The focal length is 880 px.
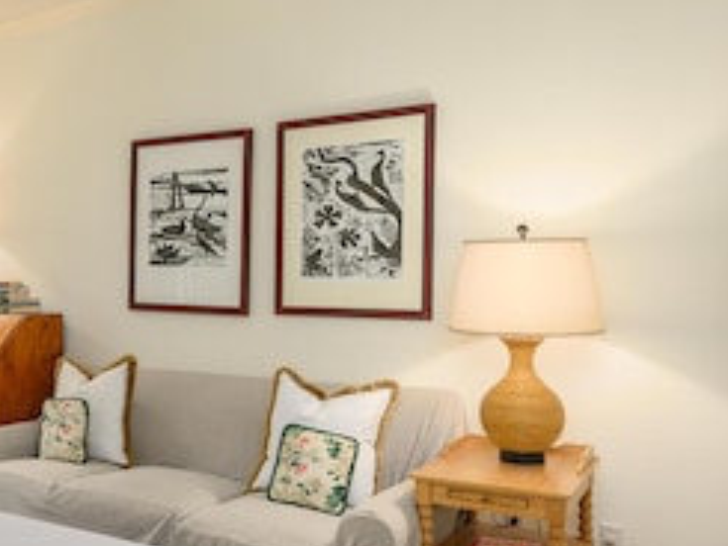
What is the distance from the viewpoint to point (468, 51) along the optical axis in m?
3.63

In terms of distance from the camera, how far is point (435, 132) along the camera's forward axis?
3.66 metres

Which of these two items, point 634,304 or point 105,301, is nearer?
point 634,304

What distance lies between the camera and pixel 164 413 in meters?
3.92

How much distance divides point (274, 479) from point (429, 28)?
6.20 ft

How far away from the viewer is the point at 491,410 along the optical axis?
3.06m

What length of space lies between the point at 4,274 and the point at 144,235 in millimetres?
1078

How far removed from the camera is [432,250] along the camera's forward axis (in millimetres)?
3640

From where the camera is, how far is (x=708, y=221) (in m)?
3.27

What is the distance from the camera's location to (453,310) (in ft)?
10.4

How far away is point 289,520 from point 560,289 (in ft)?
3.87

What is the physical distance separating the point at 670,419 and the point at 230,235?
1.93 m

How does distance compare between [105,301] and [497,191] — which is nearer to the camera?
[497,191]

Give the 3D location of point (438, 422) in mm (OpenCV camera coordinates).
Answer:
(251, 566, 3424)

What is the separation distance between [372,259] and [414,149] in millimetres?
471

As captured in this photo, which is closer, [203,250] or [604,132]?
[604,132]

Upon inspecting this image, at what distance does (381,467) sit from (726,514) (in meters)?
1.12

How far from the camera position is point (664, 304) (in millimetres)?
3308

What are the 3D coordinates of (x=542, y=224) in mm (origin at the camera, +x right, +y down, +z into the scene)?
(620, -176, 3491)

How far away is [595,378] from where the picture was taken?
3380 mm

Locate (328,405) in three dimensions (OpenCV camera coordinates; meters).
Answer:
(-0.15, 0.51, 3.42)
